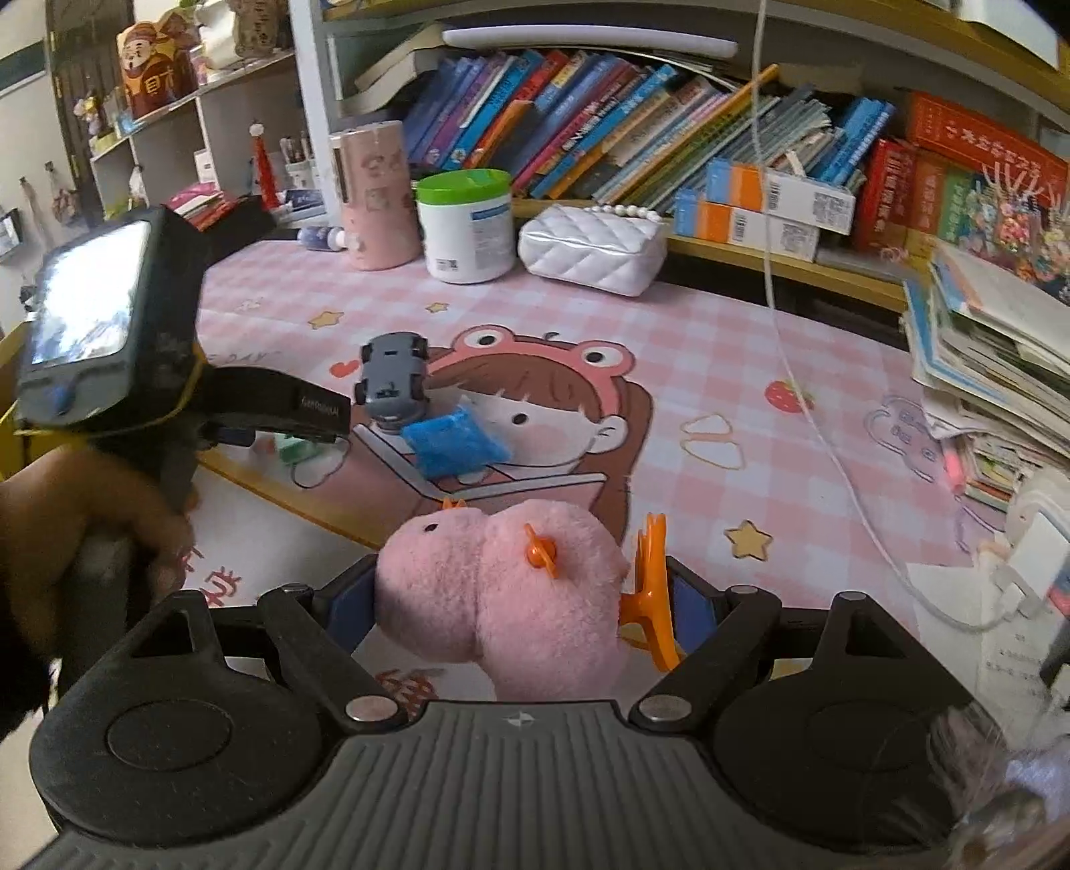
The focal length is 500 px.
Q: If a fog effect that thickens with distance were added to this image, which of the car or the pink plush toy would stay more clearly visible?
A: the pink plush toy
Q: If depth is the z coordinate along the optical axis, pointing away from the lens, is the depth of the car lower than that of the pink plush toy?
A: no
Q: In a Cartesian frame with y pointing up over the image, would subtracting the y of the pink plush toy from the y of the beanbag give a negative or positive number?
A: positive
